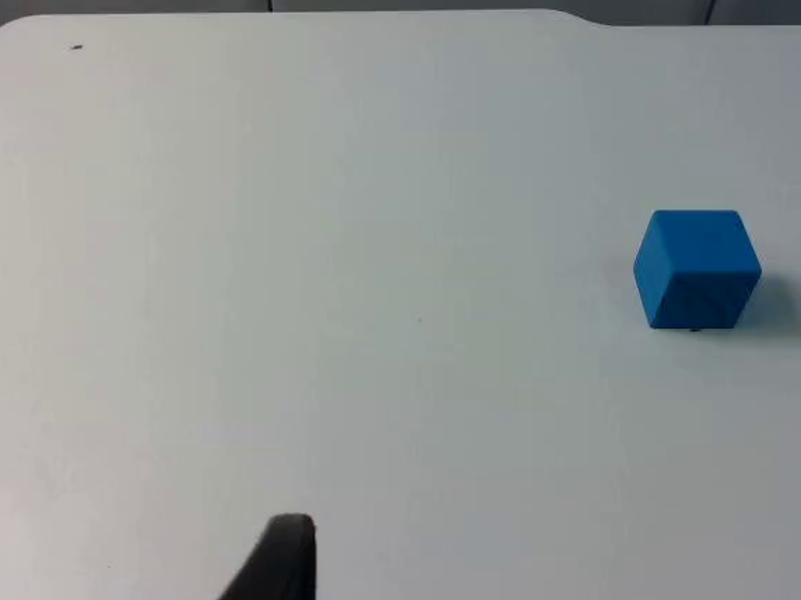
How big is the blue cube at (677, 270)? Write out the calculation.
Physical size: about 7.5 cm
Edges: (633, 270), (761, 270)
Size in pixels = 761 - 633 = 128 px
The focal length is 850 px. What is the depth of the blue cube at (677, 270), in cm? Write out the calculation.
Depth = focal length * physical size / size in pixels = 850 * 7.5 / 128 = 49.8 cm
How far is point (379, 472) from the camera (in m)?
0.455
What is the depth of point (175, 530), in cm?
43.6
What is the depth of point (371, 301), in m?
0.535
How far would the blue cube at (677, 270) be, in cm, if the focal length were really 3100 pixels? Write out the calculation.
Depth = focal length * physical size / size in pixels = 3100 * 7.5 / 128 = 181.6 cm
